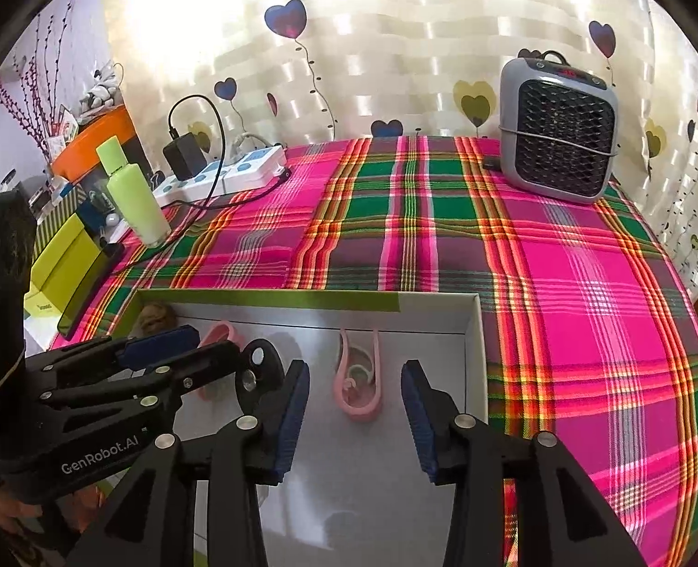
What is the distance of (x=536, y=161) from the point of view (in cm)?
19.3

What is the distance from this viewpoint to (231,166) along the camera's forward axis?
337 millimetres

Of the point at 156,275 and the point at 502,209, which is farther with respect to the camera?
the point at 156,275

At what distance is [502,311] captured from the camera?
15.2 centimetres

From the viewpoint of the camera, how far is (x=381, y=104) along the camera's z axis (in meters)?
0.347

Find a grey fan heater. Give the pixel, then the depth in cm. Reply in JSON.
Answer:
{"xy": [559, 132], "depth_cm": 16.3}

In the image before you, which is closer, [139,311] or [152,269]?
[139,311]

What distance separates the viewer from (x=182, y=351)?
5.98 inches

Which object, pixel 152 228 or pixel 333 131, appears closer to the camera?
pixel 152 228

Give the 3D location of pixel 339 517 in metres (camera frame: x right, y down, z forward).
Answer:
(-0.005, 0.107, 0.096)

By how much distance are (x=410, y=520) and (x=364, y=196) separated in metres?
0.254

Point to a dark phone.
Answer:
(93, 288)

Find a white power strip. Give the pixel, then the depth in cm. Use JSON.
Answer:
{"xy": [226, 171], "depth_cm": 33.0}

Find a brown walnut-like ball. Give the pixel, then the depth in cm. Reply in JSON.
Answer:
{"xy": [157, 318], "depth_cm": 17.2}

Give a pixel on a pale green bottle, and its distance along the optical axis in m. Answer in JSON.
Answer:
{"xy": [134, 196], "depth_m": 0.249}

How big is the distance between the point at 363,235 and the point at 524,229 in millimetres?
133

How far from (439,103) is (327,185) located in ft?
0.769

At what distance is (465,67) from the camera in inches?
11.18

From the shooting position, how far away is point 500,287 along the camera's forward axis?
16.3 cm

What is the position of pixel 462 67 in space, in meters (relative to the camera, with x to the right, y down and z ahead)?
(0.157, -0.305, 0.286)

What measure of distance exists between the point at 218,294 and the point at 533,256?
0.217 m

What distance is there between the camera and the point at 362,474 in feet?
0.358
